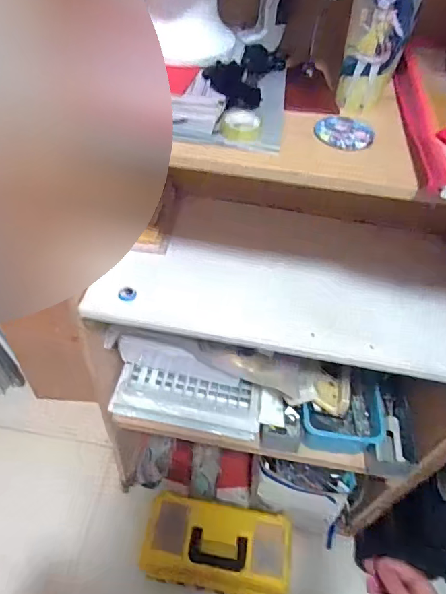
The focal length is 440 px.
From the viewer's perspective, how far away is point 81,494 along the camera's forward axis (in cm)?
133.4

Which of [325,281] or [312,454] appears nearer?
[325,281]

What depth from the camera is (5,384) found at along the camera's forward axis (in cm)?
155.3

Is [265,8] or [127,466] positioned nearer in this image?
[265,8]

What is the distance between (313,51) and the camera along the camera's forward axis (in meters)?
0.634

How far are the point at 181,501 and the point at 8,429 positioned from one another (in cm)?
66.7

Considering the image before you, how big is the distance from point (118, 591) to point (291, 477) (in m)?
0.573

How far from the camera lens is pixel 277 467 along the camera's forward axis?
3.973ft

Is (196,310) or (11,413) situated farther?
(11,413)

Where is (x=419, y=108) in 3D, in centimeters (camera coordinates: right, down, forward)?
(23.5, -22.6, 52.3)

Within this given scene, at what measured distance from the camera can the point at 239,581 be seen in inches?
44.86

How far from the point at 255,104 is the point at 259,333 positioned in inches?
14.68

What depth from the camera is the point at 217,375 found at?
97.5 centimetres

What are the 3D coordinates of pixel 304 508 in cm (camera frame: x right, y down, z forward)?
(25.2, 65.3, 137.8)

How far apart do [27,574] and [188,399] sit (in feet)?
2.478

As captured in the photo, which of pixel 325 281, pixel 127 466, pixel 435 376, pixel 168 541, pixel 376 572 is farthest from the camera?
pixel 127 466

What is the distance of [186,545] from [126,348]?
592mm

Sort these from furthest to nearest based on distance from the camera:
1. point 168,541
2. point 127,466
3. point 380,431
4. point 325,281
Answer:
point 127,466
point 168,541
point 380,431
point 325,281

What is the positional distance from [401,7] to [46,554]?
1.479 m

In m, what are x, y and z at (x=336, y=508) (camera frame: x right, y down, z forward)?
(0.306, 0.571, 1.207)

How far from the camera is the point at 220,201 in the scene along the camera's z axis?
0.885 m

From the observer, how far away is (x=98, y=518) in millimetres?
1309

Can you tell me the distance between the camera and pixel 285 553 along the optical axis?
118.3 cm
